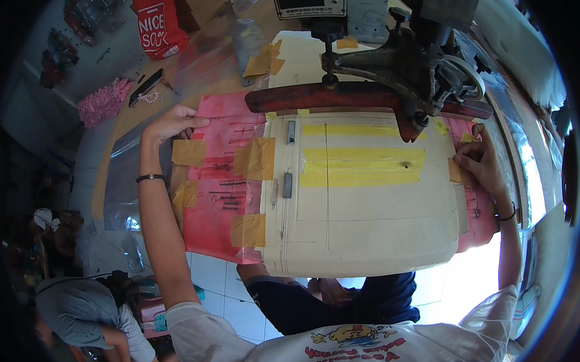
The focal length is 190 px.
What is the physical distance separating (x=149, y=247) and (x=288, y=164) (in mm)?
264

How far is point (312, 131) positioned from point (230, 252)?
0.23m

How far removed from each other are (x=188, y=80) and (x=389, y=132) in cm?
47.6

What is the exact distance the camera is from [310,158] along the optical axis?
285 mm

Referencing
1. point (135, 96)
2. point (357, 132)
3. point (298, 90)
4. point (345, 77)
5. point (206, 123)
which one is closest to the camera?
point (345, 77)

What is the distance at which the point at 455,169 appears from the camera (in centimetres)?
23.6

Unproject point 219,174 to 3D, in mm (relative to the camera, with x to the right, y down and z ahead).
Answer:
(-116, -11, 303)

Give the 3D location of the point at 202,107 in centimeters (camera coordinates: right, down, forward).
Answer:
(-17.7, -14.9, 33.9)

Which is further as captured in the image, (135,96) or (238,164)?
(135,96)

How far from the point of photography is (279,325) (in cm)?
43.1

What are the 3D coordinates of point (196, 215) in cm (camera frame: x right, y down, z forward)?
(-15.5, 5.8, 28.6)

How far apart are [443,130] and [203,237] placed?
0.46 metres

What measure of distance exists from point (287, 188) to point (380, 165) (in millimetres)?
143

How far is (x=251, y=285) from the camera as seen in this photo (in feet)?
1.75

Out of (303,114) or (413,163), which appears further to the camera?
(303,114)

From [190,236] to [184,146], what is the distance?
0.17 metres

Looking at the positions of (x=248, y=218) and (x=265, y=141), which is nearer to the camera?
(x=248, y=218)

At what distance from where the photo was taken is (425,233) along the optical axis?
219mm

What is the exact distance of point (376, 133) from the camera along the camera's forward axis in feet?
0.93

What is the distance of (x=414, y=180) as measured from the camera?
0.25 m

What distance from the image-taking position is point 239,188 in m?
0.28

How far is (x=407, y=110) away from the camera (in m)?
0.22

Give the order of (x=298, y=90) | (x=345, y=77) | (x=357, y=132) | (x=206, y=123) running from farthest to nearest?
(x=206, y=123), (x=357, y=132), (x=298, y=90), (x=345, y=77)
